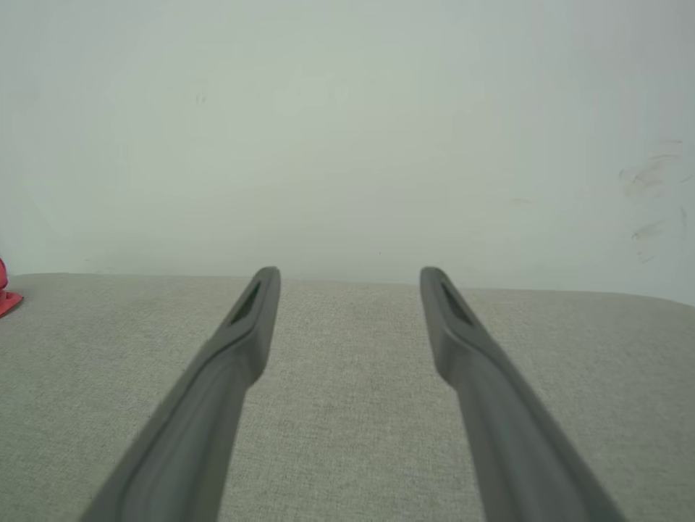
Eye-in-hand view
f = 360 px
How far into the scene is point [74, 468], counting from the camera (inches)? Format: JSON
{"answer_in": 9.3}
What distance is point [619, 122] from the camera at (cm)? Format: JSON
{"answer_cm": 50.9}
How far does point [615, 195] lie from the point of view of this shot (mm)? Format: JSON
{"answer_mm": 549}
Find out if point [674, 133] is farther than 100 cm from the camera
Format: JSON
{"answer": false}
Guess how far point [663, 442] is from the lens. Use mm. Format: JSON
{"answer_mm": 237}
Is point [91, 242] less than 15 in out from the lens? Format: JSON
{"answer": false}
